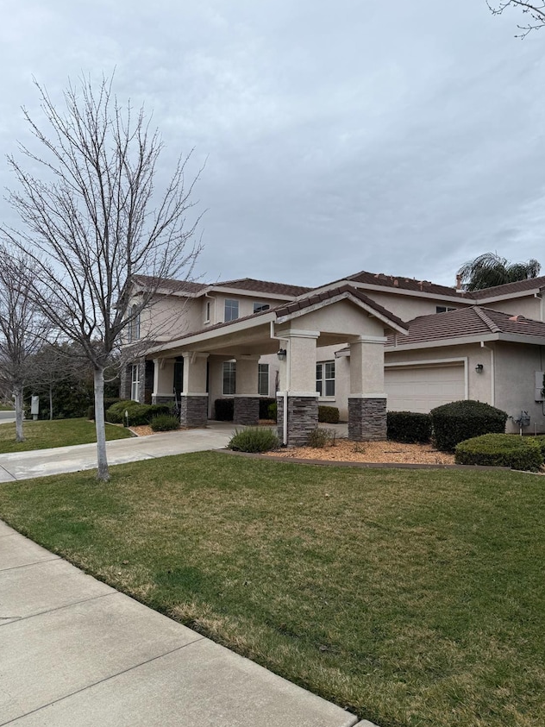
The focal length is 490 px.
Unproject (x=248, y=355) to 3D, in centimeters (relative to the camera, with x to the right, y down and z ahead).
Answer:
(-92, -30, 1892)

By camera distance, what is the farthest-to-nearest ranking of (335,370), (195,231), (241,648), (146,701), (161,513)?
(335,370), (195,231), (161,513), (241,648), (146,701)

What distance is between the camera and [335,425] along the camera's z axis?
19.4 meters

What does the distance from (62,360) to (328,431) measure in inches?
406

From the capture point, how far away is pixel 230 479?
27.5 feet

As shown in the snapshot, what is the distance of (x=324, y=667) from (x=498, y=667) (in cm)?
114

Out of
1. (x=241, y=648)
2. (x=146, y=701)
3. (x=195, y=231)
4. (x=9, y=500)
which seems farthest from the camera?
(x=195, y=231)

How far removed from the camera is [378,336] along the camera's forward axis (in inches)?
516

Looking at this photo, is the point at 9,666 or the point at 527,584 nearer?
the point at 9,666

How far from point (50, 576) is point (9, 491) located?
4.76 metres

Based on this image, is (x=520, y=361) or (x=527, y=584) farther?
(x=520, y=361)

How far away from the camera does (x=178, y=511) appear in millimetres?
6769

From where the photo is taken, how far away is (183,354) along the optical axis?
60.6 ft

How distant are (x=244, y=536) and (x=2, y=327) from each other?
42.0ft

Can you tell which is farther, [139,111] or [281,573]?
[139,111]

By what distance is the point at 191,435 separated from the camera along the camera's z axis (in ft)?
49.5

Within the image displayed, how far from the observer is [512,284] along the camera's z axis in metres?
23.3

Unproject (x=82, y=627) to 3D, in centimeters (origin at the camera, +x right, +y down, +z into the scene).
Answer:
(-145, 201, 371)

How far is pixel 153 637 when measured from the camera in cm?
353

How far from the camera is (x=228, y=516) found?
254 inches

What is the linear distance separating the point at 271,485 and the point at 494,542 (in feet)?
11.6

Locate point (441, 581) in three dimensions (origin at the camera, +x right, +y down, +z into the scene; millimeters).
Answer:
(1549, 1995, 4456)

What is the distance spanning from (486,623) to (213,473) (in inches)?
229
